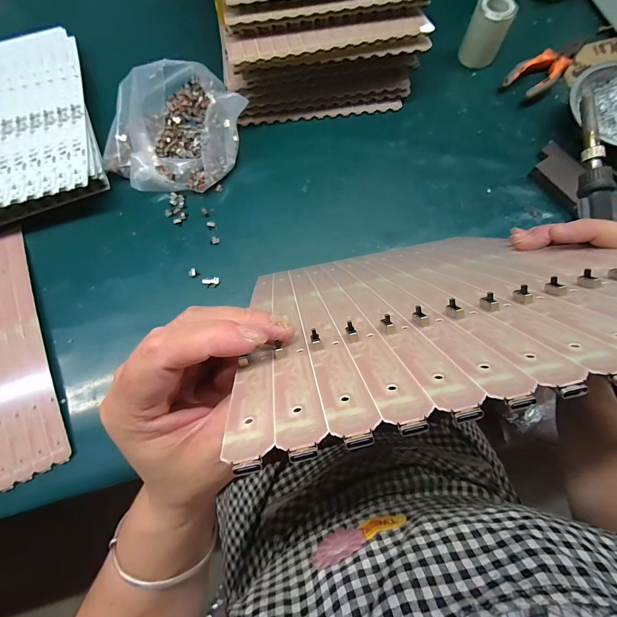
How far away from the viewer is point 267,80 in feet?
1.282

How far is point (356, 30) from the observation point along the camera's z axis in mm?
374

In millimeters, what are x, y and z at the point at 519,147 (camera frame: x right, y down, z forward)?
(270, -205, 408)

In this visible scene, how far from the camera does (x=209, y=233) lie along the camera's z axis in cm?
38.5

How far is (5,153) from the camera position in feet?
1.279

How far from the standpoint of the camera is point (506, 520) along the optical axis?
0.691 ft

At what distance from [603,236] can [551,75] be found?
1.191ft

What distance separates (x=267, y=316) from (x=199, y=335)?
0.118 ft

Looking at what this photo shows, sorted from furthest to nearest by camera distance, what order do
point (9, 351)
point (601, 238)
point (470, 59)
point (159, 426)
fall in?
point (470, 59) > point (9, 351) > point (601, 238) > point (159, 426)

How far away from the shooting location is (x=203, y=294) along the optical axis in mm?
361

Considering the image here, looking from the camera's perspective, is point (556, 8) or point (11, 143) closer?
point (11, 143)

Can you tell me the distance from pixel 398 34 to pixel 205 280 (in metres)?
0.359

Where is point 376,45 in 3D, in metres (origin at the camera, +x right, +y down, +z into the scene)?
(0.079, -0.307, 0.372)

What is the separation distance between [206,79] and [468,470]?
54.4cm

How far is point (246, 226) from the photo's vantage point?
15.19 inches

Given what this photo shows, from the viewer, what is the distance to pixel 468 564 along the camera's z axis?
18.5 cm

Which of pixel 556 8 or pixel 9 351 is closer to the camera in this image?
pixel 9 351

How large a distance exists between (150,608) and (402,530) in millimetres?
174

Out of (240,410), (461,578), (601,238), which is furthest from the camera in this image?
(601,238)

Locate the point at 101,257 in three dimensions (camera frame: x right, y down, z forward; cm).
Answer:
(-24.5, -6.0, 37.9)

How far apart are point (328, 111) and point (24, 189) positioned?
0.379 meters

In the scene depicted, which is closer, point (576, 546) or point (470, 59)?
point (576, 546)

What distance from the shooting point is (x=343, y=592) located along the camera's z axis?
0.189 metres
